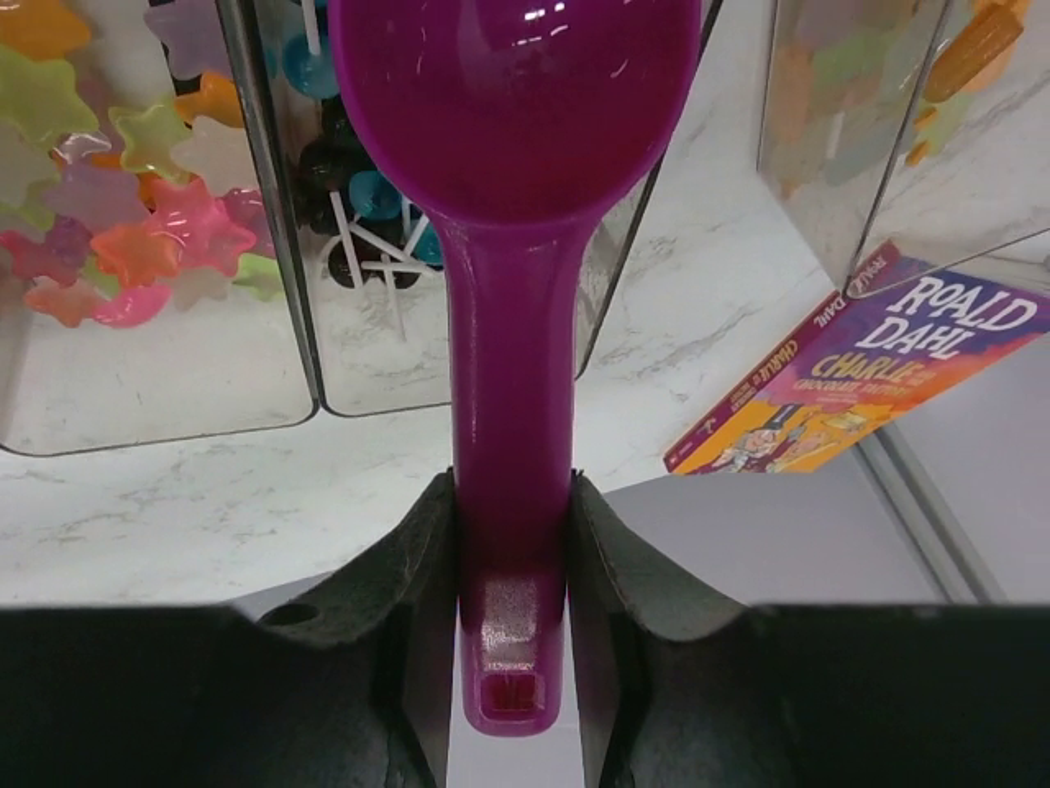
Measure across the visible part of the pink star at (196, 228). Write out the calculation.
Real size ≈ 3.1 cm
Opposite edges: (153, 184), (236, 270)
Size in pixels = √((236 - 153)² + (270 - 184)²) = 120 px
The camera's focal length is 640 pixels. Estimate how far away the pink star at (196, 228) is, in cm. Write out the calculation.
Distance from the camera = focal length × real size / size in pixels = 640 × 3.1 / 120 = 16.5 cm
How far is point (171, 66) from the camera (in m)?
0.143
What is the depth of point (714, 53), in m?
0.185
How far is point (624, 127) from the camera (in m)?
0.083
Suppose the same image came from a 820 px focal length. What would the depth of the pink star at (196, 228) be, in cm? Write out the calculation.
Distance from the camera = focal length × real size / size in pixels = 820 × 3.1 / 120 = 21.2 cm
